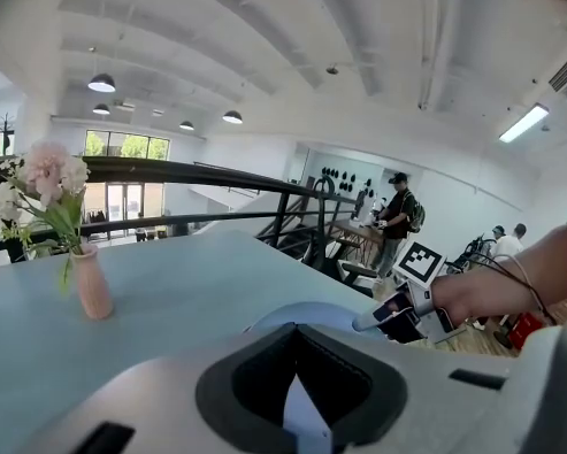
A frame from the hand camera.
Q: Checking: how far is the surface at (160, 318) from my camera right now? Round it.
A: Maybe 27 cm.
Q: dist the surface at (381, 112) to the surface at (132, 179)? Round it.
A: Approximately 466 cm.
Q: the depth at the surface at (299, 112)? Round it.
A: I'd say 437 cm.
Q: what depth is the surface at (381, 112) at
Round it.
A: Approximately 331 cm.
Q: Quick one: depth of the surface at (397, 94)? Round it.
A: It's roughly 296 cm from the lens.
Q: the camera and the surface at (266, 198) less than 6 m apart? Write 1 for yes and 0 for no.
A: 1
